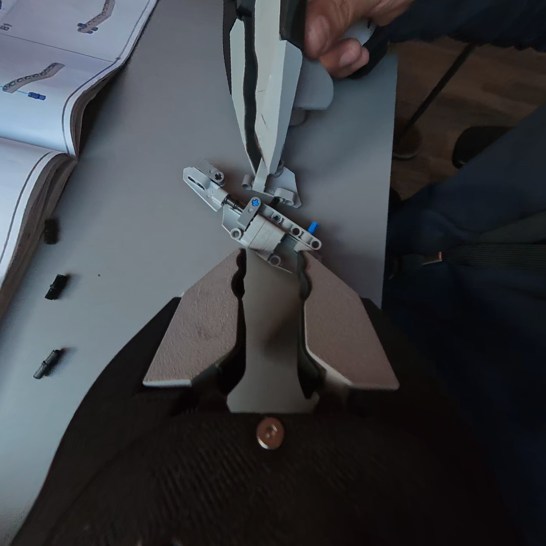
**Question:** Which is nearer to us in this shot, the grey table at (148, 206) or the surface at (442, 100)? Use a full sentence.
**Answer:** When the grey table at (148, 206) and the surface at (442, 100) are compared by distance to the camera, the closer is the grey table at (148, 206).

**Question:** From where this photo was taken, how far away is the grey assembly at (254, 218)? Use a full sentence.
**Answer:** In this image, the depth of the grey assembly at (254, 218) is roughly 0.150 m.

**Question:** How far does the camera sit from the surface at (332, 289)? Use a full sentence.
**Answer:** The camera depth at the surface at (332, 289) is 0.099 m.

